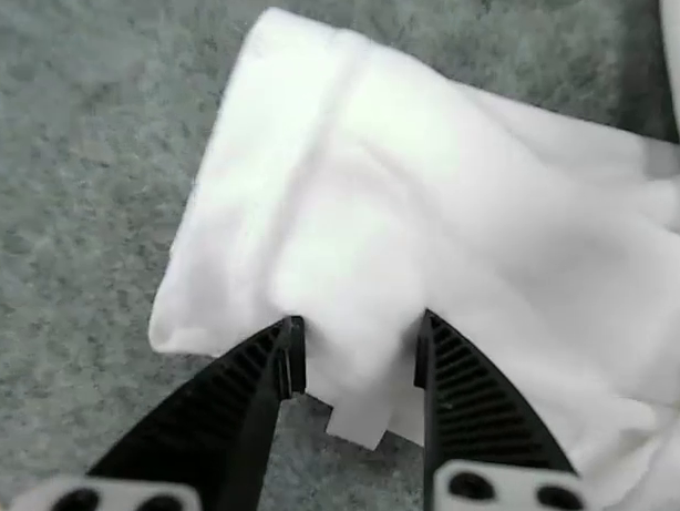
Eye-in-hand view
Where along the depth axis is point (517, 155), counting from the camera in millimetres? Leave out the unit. 118
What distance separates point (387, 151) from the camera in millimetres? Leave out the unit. 118
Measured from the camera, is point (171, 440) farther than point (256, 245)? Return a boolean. False
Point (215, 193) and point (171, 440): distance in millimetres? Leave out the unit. 60
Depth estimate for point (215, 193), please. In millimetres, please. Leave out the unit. 125
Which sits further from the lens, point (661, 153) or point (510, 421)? point (661, 153)
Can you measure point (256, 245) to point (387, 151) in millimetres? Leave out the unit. 40
